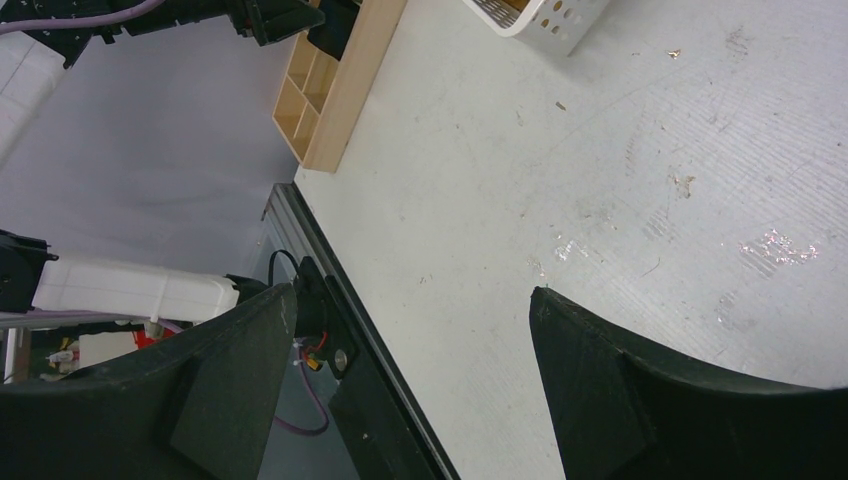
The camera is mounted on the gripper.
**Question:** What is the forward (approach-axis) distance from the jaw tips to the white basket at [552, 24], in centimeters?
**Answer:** 25.6

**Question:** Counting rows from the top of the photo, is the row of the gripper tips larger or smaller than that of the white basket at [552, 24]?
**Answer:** larger

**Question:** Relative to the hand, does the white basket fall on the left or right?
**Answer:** right

